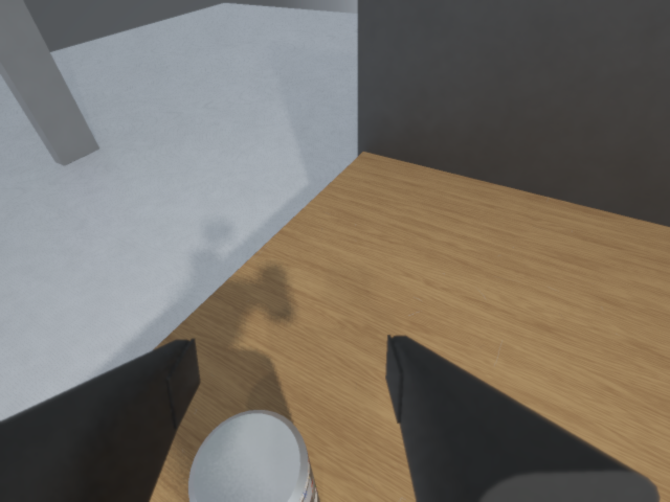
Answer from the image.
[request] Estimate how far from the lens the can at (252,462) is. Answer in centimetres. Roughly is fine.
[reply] 21 centimetres
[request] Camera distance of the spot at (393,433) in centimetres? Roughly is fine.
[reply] 33 centimetres
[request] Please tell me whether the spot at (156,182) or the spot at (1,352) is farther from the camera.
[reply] the spot at (156,182)
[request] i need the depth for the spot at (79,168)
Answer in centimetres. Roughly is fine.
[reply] 199 centimetres
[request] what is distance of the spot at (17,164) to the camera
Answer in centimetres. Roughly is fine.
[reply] 206 centimetres
